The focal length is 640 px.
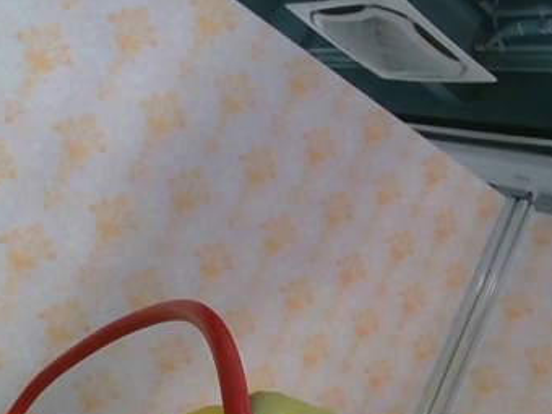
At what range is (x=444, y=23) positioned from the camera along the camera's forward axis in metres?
3.31

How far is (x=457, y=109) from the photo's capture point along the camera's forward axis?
405.7 centimetres

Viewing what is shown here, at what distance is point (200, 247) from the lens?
2.473 ft

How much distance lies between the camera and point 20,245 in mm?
630

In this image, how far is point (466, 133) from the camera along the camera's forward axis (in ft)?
12.80

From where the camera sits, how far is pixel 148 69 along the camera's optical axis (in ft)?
2.20

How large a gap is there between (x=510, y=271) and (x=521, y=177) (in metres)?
3.19

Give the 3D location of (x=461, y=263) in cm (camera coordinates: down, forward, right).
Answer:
(9.0, 103.4, 29.5)

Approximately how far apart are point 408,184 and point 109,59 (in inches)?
18.72

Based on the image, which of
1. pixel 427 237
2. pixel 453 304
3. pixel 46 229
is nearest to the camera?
pixel 46 229

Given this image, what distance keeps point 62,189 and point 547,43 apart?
128.56 inches

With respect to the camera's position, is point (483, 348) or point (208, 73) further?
point (483, 348)

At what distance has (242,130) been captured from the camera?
2.473 feet

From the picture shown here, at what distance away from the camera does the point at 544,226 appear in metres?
1.03

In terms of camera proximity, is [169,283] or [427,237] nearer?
[169,283]

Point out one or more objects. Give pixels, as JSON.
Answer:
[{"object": "red cable", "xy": [232, 387]}]

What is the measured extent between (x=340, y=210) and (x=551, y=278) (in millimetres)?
373

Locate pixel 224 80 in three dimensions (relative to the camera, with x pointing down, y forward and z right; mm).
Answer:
(-145, 726, -59)
